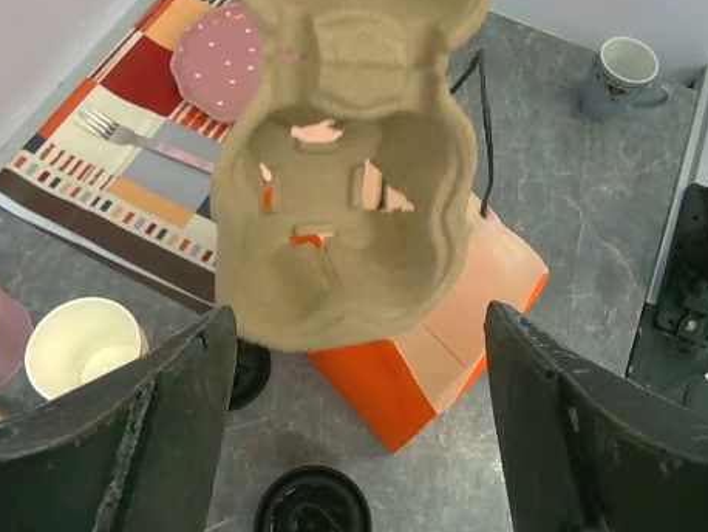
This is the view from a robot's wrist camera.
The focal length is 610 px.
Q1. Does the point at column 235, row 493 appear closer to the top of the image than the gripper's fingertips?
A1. No.

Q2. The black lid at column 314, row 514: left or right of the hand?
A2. Left.

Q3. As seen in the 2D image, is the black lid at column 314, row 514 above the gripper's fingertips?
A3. No.

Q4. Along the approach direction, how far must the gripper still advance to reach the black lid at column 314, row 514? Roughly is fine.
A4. 0.05 m.

